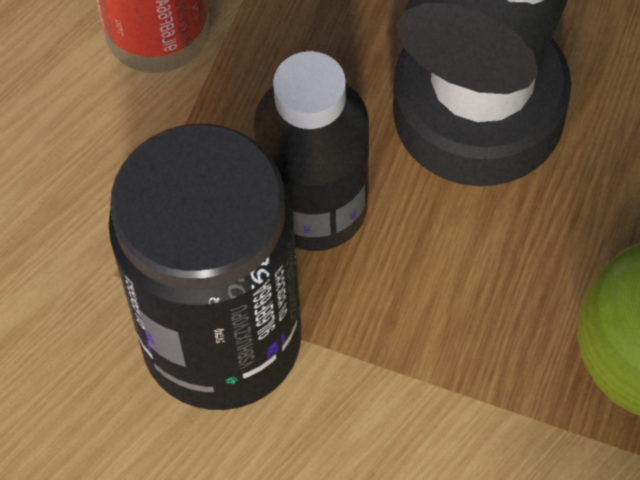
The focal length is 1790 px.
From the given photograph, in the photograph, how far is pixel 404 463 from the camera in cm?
78.8

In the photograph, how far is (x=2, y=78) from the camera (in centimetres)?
87.9

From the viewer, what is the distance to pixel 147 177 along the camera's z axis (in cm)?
69.2

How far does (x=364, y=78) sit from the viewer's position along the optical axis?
875mm

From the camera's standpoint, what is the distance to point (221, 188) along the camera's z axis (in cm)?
68.9

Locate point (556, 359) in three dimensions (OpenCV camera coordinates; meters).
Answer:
(0.107, 0.054, 0.808)

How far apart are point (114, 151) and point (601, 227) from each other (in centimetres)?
23.5

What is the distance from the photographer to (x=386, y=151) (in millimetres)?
857

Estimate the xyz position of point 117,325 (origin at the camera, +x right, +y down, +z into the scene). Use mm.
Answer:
(-93, 39, 820)

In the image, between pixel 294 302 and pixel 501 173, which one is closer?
pixel 294 302

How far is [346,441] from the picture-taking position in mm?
793

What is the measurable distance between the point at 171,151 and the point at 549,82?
0.216 m

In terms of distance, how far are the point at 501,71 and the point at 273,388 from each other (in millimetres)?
173

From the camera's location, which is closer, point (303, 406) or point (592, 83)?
point (303, 406)

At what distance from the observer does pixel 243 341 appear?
2.398 feet

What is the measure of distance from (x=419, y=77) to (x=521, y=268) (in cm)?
10.1
